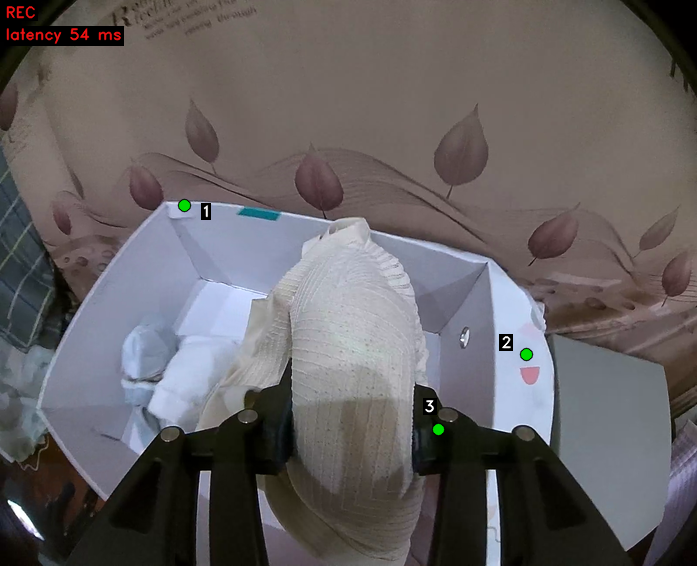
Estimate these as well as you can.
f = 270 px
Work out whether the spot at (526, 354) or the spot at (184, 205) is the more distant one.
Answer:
spot at (526, 354)
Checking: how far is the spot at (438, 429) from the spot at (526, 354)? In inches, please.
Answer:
10.2
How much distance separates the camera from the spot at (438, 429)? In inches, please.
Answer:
3.0
